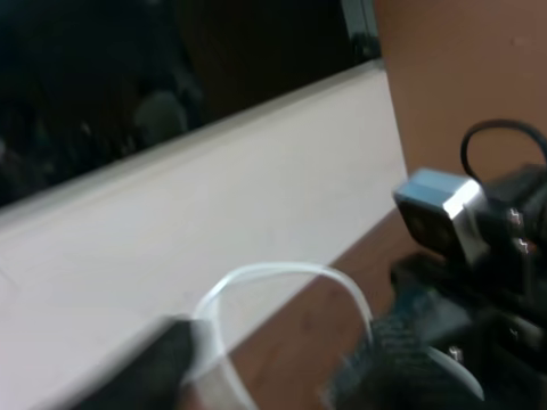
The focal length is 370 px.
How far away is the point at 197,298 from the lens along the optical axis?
2.071 ft

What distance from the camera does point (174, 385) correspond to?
79mm

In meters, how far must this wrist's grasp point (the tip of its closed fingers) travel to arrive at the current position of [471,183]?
0.127

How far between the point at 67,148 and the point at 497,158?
878 millimetres

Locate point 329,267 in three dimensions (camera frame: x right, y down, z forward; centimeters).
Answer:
(12.9, 14.1, 83.8)

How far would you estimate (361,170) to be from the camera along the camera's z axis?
90.2 centimetres

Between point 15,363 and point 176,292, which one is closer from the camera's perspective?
point 15,363

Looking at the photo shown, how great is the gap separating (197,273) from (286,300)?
0.224m

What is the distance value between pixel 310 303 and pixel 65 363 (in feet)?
1.395

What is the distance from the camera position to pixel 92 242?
20.44 inches

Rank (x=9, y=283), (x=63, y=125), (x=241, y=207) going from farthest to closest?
(x=241, y=207), (x=63, y=125), (x=9, y=283)

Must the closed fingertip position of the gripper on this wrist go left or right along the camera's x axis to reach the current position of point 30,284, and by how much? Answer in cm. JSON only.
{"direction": "left", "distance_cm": 31.0}

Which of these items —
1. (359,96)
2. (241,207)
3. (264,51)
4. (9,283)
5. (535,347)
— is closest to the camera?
(535,347)

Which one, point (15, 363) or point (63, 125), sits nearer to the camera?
point (15, 363)

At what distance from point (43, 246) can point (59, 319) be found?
0.101 meters

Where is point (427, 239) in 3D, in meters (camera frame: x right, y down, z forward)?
(0.084, 0.019, 0.198)

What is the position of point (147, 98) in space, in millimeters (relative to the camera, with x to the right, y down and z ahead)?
(-219, -186, 652)

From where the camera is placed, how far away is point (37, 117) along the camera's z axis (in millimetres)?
562

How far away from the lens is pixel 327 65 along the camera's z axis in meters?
0.913

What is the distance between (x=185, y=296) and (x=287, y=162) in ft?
1.054

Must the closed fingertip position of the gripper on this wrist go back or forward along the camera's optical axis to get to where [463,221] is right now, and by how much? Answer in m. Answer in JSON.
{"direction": "forward", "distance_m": 0.074}

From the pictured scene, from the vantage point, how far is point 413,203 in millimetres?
188

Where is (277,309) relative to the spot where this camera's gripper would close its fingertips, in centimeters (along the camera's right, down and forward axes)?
(0.7, 17.8, 65.7)

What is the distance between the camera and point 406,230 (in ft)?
2.899

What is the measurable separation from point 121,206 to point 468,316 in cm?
48.4

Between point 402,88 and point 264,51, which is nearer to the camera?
point 264,51

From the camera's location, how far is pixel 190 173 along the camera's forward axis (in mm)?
609
